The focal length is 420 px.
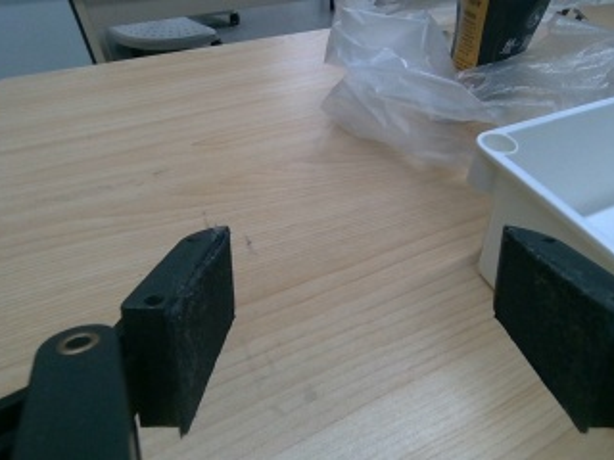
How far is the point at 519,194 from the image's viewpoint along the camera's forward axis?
179 mm

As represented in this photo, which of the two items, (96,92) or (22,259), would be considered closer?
(22,259)

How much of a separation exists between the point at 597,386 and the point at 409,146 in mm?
237

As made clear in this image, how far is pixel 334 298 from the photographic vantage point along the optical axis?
229mm

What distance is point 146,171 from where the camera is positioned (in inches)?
12.14

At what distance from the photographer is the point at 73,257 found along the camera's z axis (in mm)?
252

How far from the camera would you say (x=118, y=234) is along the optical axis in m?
0.26

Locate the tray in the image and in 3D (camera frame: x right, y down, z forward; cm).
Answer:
(528, 144), at (11.2, -4.3, 20.7)

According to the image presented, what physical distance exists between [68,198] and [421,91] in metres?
0.24

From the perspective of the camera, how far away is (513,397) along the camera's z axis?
189 mm

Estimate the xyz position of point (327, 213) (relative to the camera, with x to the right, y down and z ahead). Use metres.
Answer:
(0.013, -0.011, 0.276)

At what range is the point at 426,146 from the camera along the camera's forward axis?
0.28 m

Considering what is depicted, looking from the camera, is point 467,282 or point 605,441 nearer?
point 605,441

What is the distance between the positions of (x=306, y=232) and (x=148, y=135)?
0.17 metres

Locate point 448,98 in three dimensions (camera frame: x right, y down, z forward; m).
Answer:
(0.076, -0.071, 0.221)

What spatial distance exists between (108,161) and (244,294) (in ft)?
0.55

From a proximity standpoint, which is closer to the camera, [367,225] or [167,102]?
[367,225]

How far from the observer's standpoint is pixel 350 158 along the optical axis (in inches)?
12.54
